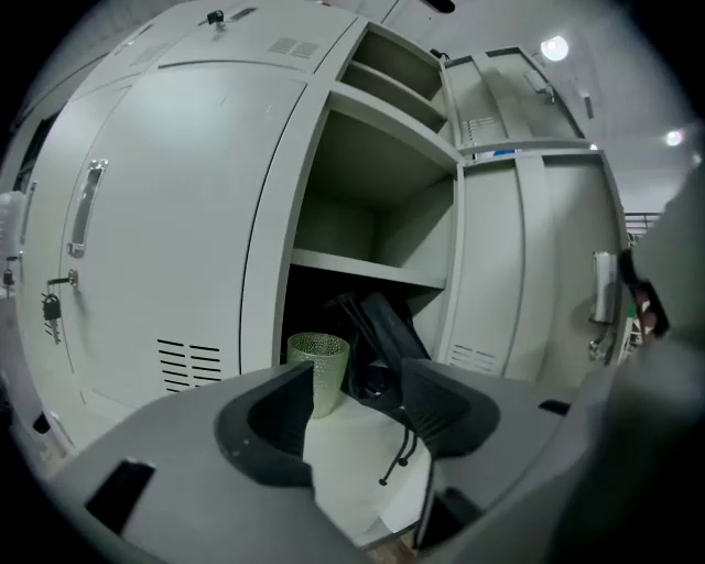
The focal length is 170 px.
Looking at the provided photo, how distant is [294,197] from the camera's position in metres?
0.142

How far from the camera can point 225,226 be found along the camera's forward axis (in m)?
0.117

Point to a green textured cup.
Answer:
(321, 367)

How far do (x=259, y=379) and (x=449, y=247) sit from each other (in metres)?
0.346

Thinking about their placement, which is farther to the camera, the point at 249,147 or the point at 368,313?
the point at 368,313

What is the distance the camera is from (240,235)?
123 millimetres

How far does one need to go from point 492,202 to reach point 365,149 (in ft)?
0.787

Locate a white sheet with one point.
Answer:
(358, 456)

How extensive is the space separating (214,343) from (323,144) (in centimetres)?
35.6

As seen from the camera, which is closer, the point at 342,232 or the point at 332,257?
the point at 332,257

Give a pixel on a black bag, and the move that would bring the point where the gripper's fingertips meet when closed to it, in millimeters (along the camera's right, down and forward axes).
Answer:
(379, 327), offset (27, 12, 119)

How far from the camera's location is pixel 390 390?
197mm

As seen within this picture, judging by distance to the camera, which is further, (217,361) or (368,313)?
(368,313)

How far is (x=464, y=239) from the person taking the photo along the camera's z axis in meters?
0.241

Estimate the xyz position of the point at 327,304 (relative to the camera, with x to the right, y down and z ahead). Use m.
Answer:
(-0.040, 0.034, 0.245)

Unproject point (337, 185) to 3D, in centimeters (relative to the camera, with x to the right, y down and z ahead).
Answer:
(-4.9, -27.5, 43.5)

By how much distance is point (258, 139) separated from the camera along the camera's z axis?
0.388ft

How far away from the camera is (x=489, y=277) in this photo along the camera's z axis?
0.207m

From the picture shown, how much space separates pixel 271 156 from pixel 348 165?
10.12 inches

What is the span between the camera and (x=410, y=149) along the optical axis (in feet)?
0.751
